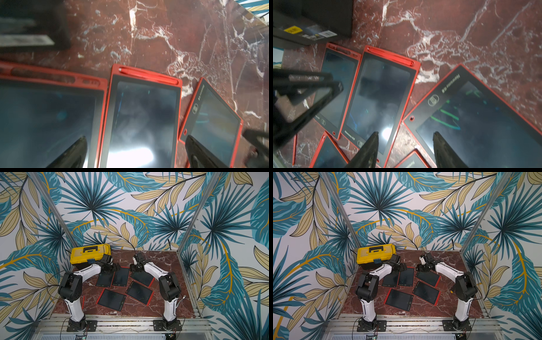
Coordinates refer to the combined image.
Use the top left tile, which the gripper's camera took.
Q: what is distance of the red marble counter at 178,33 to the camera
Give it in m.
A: The camera is 0.208 meters from the red marble counter at 178,33.
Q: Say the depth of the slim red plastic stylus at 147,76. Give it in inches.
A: Roughly 6.9 inches.
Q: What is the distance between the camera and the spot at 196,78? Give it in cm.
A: Close to 22.7 centimeters.
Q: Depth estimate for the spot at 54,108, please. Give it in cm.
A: The camera is 12.2 centimeters from the spot at 54,108.
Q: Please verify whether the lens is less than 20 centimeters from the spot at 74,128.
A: yes
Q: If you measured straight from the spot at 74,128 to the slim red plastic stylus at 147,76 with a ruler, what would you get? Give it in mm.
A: roughly 129 millimeters
